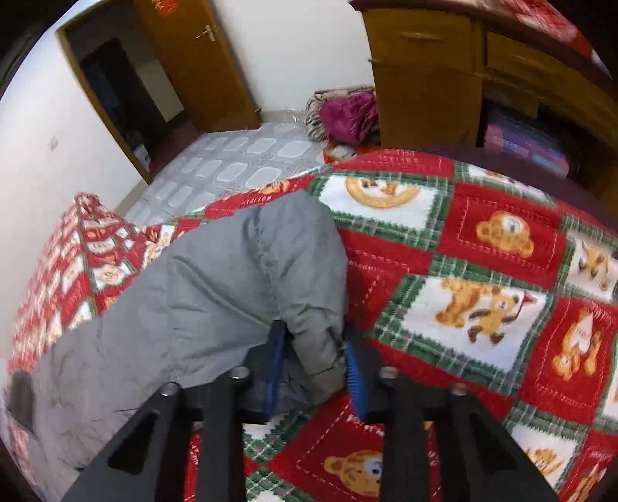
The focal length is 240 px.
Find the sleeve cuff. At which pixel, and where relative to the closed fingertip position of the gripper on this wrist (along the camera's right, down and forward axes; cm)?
(327, 380), offset (0.7, 1.9, -2.4)

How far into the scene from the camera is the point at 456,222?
6.10 inches

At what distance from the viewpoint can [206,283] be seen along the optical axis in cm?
14.6

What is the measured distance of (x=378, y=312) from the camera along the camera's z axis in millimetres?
139

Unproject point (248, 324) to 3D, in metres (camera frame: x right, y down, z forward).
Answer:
(-0.037, 0.036, 0.136)

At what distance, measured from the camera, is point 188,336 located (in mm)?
128

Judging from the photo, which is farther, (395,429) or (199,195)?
(199,195)

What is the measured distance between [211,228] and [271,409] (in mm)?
145

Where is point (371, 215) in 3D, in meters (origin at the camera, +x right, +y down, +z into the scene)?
(0.047, -0.038, 0.180)

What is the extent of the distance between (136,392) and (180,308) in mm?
75

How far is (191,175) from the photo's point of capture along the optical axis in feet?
4.808

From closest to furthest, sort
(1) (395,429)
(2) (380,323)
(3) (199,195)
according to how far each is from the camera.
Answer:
(1) (395,429)
(2) (380,323)
(3) (199,195)

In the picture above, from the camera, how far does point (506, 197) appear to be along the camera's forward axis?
0.154 m

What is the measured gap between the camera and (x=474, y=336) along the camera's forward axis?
0.361ft

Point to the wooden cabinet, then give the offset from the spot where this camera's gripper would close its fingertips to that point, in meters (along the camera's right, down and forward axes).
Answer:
[429,77], offset (0.270, -0.463, 0.241)

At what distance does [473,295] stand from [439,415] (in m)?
0.090

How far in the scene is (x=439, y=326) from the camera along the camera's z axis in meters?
0.121

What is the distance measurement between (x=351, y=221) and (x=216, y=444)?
0.168 m

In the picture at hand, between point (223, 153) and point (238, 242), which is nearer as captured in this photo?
point (238, 242)
